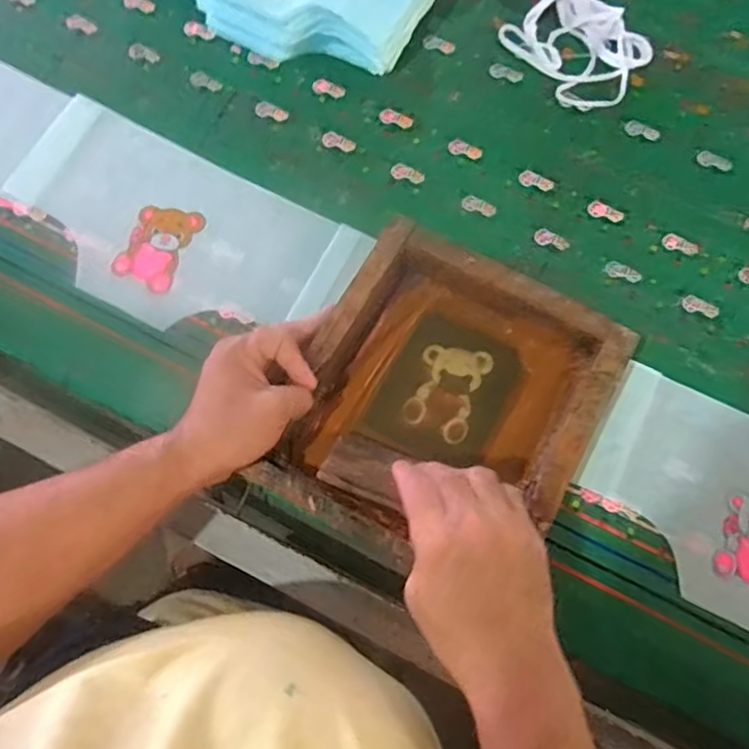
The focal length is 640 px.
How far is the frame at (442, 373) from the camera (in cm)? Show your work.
Edge pixels: (523, 274), (379, 563)
True size ~ 27.4 cm
Size in the image = sqrt((523 - 379)**2 + (563 - 274)**2) = 323 px
Depth = focal length * true size / size in the image = 640 * 27.4 / 323 = 54.3 cm
